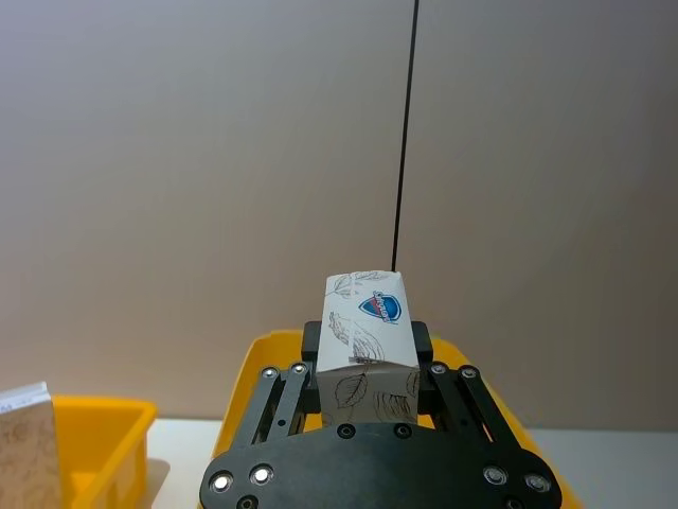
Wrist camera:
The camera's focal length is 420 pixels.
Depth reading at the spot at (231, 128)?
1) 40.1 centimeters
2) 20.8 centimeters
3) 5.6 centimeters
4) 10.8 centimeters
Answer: 1
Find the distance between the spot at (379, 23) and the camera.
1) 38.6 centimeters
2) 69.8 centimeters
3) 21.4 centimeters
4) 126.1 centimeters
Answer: 1
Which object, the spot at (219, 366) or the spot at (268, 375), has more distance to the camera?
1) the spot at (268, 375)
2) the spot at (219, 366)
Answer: 2
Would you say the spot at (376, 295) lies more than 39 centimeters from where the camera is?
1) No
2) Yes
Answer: 1
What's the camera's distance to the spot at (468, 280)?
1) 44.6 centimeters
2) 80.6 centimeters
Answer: 1
